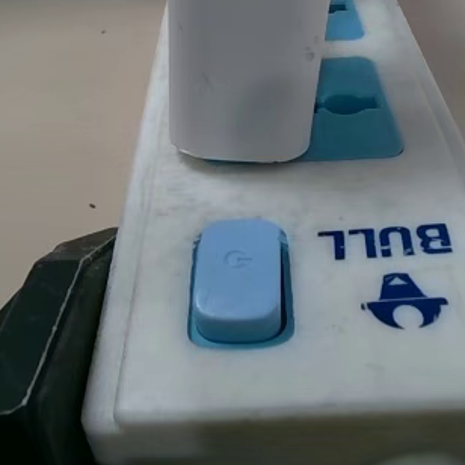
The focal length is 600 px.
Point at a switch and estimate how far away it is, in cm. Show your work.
Pixel: (236, 293)
Edges: (194, 281), (281, 281)
Size in the image = 281 - 194 = 87 px
True size ≈ 1.0 cm
Depth = focal length * true size / size in the image = 600 * 1.0 / 87 = 6.9 cm
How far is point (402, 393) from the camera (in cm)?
6.3
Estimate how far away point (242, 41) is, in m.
0.08
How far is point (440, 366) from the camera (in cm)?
6.5
